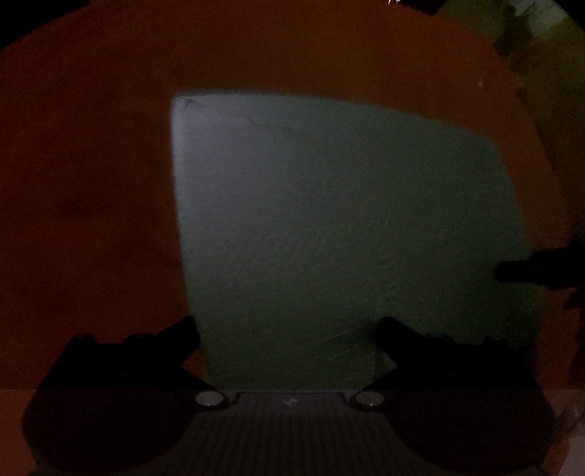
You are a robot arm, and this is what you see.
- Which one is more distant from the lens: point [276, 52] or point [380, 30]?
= point [380, 30]
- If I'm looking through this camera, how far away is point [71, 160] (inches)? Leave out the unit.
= 11.4
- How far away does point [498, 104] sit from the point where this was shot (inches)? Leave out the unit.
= 22.4
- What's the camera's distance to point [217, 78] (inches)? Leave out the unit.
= 14.5
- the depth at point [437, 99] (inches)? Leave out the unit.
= 19.0
